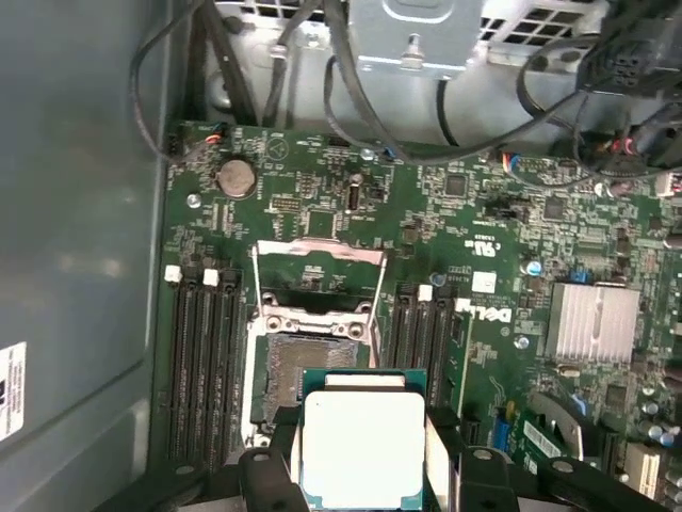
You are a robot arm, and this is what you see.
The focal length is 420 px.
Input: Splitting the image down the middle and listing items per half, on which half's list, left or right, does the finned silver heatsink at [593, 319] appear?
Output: Right
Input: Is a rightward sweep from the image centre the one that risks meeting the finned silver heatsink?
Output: Yes
